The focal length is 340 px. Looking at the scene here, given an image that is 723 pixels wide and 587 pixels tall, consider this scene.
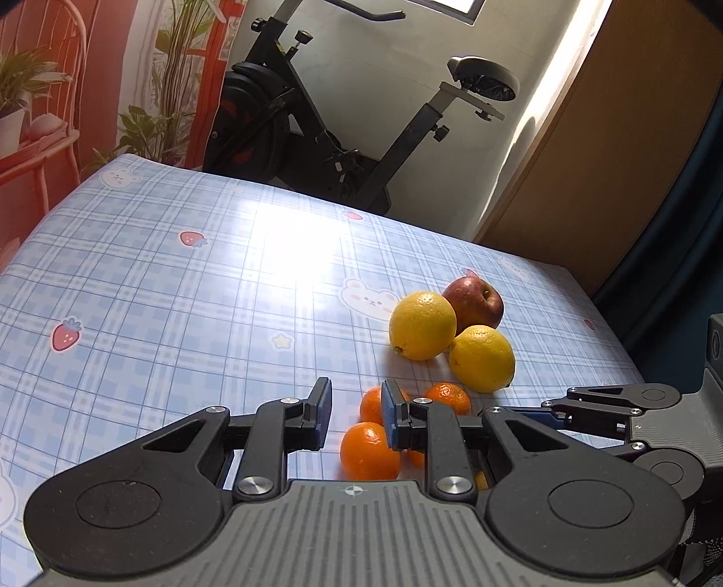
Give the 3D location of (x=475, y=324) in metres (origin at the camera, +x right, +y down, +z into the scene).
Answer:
(0.113, 0.017, 0.303)

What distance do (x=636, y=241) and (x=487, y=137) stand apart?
72.9 centimetres

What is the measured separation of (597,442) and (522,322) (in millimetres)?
189

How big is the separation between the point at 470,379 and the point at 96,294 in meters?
0.322

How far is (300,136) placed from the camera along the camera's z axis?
980 millimetres

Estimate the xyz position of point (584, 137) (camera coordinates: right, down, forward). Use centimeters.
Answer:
(45.0, -33.1, 48.6)

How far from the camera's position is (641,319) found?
0.549m

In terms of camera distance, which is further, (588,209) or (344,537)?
(588,209)

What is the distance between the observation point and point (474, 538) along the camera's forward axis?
0.045 metres

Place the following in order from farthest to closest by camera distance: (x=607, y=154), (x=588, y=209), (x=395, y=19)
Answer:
(x=395, y=19) → (x=588, y=209) → (x=607, y=154)

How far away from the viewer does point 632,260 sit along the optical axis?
56.4 cm

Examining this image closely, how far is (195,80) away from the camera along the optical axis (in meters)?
0.710

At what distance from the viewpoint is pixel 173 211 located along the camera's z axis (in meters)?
0.325

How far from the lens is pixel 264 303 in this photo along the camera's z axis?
281 millimetres

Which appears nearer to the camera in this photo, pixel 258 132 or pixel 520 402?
pixel 520 402

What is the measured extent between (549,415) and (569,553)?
172 millimetres

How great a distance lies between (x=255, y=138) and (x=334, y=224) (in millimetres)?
795

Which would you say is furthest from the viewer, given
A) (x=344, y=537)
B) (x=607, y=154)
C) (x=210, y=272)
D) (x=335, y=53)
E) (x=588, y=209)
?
(x=335, y=53)

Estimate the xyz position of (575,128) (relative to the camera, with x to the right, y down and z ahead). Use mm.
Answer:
(427, -344, 484)

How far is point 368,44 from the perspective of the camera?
3.179ft

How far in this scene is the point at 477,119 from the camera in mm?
1050

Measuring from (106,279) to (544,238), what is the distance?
753 millimetres

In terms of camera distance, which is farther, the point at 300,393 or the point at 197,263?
the point at 197,263
